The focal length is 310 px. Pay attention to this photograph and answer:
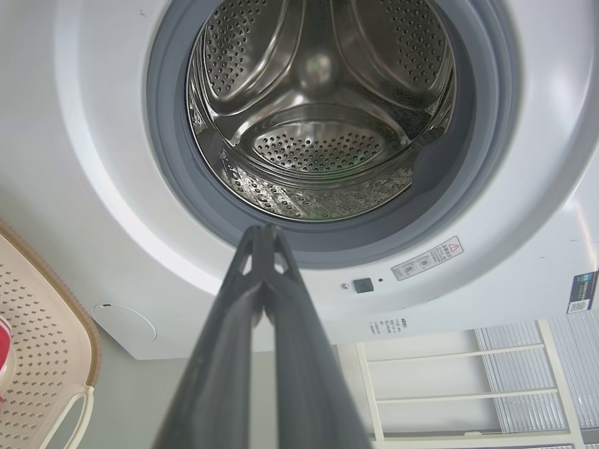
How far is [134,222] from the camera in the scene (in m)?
0.375

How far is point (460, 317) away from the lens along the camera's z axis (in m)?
0.410

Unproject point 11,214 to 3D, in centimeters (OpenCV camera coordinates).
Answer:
(-39.0, -1.3, 37.4)

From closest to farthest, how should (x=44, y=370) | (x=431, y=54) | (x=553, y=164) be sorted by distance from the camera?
(x=553, y=164), (x=44, y=370), (x=431, y=54)

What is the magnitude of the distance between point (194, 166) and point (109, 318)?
0.325m

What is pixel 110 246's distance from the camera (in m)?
0.390

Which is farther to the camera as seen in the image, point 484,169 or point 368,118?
point 368,118

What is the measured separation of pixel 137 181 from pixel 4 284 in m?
0.214

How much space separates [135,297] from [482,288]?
0.468 metres

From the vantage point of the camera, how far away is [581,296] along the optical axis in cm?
37.4

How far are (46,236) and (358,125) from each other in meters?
0.607

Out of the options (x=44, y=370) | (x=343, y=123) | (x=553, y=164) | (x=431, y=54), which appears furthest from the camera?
(x=343, y=123)

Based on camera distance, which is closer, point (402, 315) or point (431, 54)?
point (402, 315)

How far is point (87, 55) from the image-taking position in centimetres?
26.9

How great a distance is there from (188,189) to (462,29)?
302 mm

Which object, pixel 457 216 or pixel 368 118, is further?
pixel 368 118

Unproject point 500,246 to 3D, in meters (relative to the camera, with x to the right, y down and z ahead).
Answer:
(0.217, 0.023, 0.352)

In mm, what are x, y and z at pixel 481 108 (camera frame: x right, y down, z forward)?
(157, -101, 277)

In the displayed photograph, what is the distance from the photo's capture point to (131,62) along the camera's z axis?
27.4cm

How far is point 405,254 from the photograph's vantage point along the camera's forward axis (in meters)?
0.383

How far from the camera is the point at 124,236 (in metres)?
0.374

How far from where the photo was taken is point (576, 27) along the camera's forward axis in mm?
236

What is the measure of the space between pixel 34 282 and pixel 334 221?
388mm
